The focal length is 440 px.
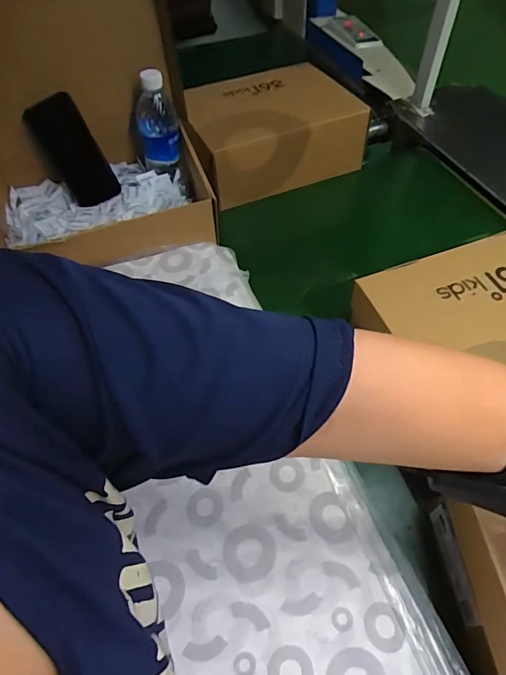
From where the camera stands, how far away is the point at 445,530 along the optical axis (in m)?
0.449

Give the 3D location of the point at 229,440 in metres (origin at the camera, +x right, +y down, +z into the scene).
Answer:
(-0.012, 0.055, 0.232)

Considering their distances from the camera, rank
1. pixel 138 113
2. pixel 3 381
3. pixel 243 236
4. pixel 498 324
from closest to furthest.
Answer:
pixel 3 381
pixel 498 324
pixel 138 113
pixel 243 236

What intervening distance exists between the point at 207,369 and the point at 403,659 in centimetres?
31.7

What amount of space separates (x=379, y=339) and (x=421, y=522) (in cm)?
34.9

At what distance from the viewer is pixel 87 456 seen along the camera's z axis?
0.726 ft

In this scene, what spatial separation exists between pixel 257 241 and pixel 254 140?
0.639 ft

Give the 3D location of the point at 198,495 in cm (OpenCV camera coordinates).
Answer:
(-5.4, 15.5, 43.1)

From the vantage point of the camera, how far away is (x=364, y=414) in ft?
0.800

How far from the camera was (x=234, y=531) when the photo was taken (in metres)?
0.409

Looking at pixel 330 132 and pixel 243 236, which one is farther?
pixel 243 236

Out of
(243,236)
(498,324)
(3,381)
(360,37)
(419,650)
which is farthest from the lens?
(360,37)

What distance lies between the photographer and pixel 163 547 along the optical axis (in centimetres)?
39.8

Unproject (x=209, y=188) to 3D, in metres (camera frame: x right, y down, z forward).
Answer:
(-0.057, -0.195, 0.573)

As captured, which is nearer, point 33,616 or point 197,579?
point 33,616

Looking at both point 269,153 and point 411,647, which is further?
point 269,153

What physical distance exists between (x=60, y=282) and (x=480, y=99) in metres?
1.005

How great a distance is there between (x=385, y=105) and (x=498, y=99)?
0.229 m

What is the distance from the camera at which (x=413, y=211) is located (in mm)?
827

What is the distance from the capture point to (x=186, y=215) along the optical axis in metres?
0.567

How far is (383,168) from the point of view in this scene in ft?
2.673

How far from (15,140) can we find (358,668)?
70.7cm

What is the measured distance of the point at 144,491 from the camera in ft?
1.405
